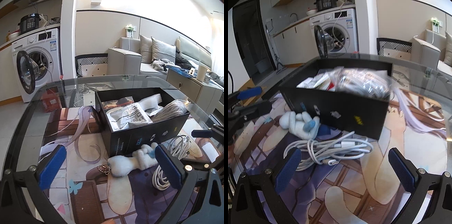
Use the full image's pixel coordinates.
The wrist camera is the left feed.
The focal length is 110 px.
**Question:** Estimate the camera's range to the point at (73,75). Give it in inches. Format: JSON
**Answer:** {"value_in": 44.4}

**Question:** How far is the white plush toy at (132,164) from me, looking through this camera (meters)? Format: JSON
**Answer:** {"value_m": 0.149}

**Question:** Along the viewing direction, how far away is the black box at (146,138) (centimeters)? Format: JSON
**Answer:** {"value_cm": 16.6}

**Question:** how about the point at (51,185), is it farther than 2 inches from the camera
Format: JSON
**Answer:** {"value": true}

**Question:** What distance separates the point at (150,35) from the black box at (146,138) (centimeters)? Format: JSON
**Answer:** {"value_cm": 194.2}

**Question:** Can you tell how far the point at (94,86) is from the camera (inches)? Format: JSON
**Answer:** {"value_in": 17.6}

